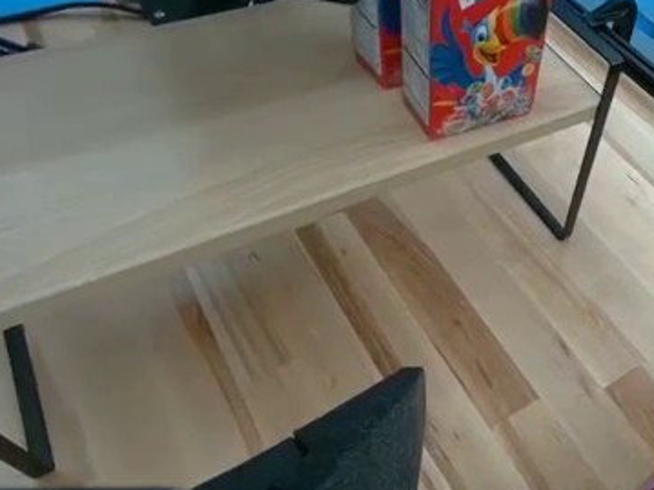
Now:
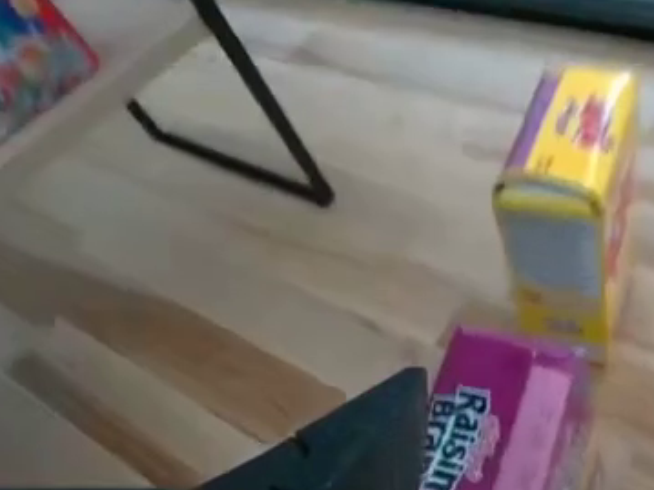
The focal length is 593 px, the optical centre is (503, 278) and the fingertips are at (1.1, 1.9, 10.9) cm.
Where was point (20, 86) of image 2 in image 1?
[491, 109]
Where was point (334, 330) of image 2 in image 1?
[537, 336]
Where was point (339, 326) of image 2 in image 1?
[540, 334]
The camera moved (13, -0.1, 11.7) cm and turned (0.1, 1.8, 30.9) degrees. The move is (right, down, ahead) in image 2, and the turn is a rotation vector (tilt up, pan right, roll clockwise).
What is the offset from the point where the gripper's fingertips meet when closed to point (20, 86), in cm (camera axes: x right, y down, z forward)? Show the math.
Same point in image 1: (491, 109)
Lens distortion: small
Without the rotation = (491, 109) rotated by (-0.1, -1.8, -30.9) degrees = (388, 145)
Disparity in x = 388 - 20 = 368 px
Pixels from centre = 388 - 503 = -115 px
Depth = (focal length · move right - pixels from centre · move ahead) / disparity = (593 · 13 - (-115) · 11.7) / 368 = (7709 - (-1345.5)) / 368 = 9054.5 / 368 = 24.6 cm
Right of the camera ≈ -20.3 cm
Down from the camera ≈ -8.1 cm
Offset = (right, down, depth) - fingertips = (-20.3, -8.1, 24.6) - (1.1, 1.9, 10.9) = (-21.4, -10.0, 13.7) cm
Between the fingers? no
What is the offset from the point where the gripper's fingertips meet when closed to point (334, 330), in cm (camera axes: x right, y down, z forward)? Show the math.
Same point in image 1: (537, 336)
Lens distortion: small
Without the rotation = (537, 336) rotated by (-0.1, -1.8, -30.9) degrees = (544, 316)
Disparity in x = 544 - 334 = 210 px
Pixels from centre = 544 - 503 = 41 px
Depth = (focal length · move right - pixels from centre · move ahead) / disparity = (593 · 13 - 41 · 11.7) / 210 = (7709 - 479.7) / 210 = 7229.3 / 210 = 34.4 cm
Right of the camera = (x - centre x) · depth / focal length = (334 - 503) · 34.4 / 593 = -9.8 cm
Down from the camera = (y - centre y) · depth / focal length = (330 - 278) · 34.4 / 593 = 3.0 cm
Offset = (right, down, depth) - fingertips = (-9.8, 3.0, 34.4) - (1.1, 1.9, 10.9) = (-10.9, 1.1, 23.5) cm
Between the fingers? no
